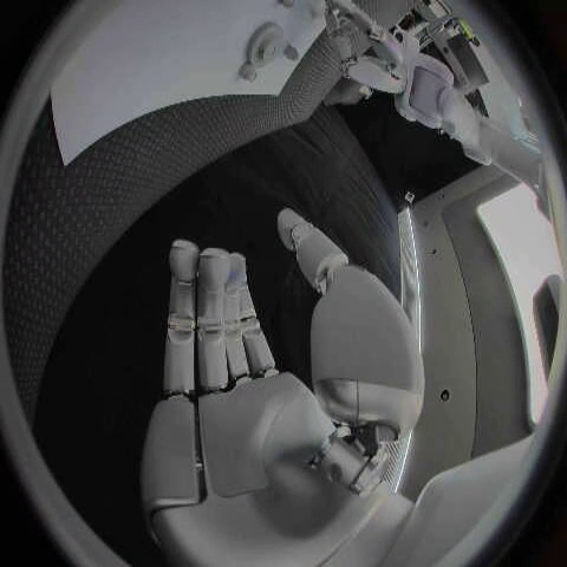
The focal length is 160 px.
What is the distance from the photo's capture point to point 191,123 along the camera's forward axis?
162mm

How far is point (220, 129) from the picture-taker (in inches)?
9.00

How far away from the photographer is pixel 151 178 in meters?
0.168

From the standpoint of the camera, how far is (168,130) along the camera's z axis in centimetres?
13.6

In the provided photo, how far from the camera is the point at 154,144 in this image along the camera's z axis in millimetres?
132

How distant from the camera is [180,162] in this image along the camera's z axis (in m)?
0.203

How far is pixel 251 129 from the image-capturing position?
1.047 feet

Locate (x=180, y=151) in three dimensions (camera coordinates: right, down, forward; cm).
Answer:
(-15.1, -16.0, 18.5)

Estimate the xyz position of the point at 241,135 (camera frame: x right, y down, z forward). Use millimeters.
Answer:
(-87, -277, 308)

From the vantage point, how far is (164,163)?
173mm

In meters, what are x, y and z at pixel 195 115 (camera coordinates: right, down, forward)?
(-0.115, -0.185, 0.156)

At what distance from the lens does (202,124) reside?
0.598ft
